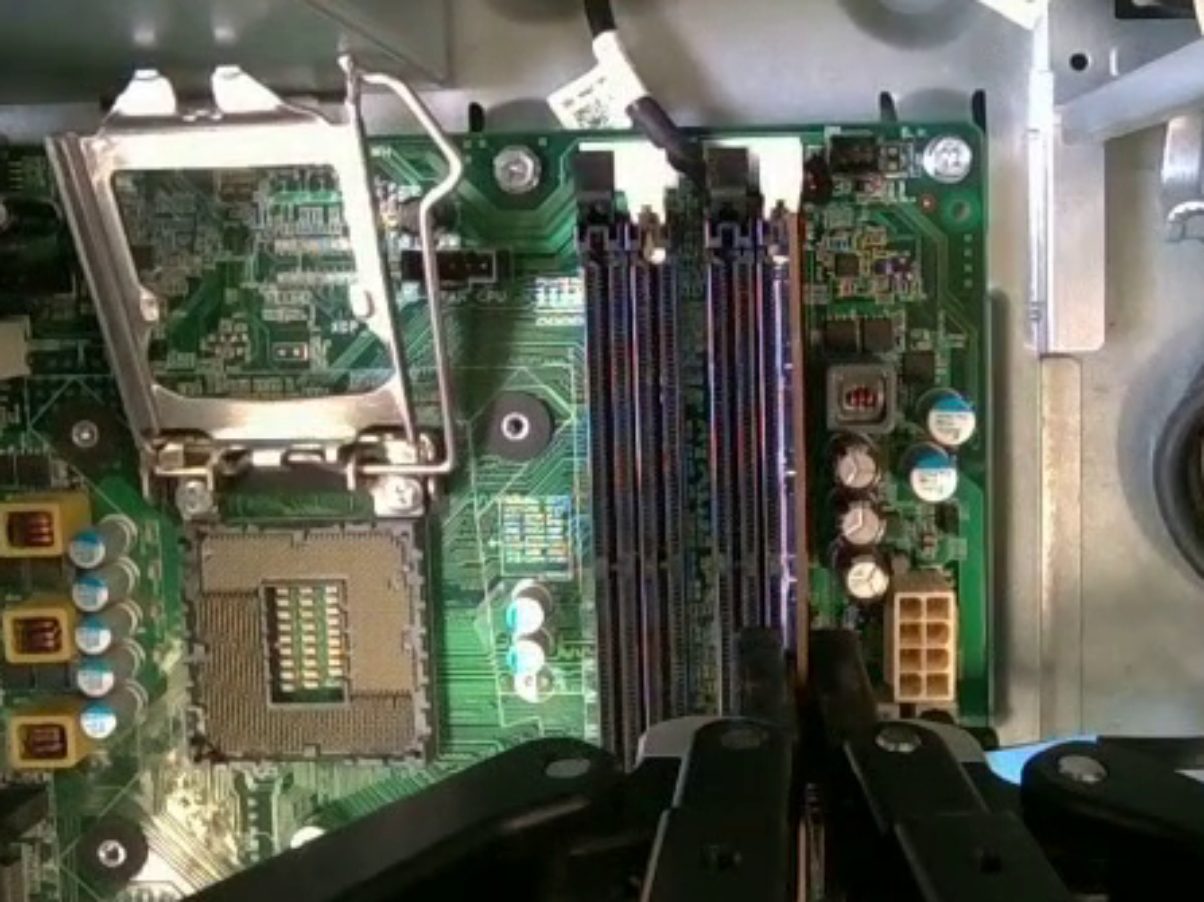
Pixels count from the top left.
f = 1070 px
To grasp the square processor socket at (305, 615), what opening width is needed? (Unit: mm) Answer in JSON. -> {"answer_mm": 40}
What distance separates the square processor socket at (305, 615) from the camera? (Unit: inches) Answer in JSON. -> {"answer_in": 7.2}
